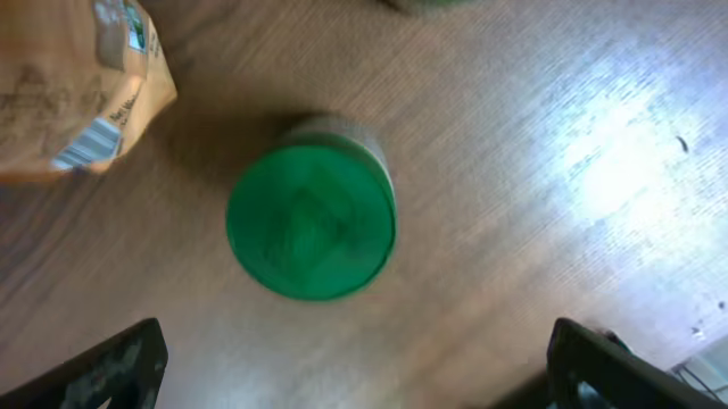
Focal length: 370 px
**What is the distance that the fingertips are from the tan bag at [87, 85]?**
Around 13.8 cm to the tan bag at [87, 85].

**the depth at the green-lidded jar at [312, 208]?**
13.8 cm, roughly.

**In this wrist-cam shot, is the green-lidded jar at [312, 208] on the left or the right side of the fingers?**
Hmm, left.

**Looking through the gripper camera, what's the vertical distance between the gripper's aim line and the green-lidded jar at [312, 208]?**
Jog 1.2 cm up.

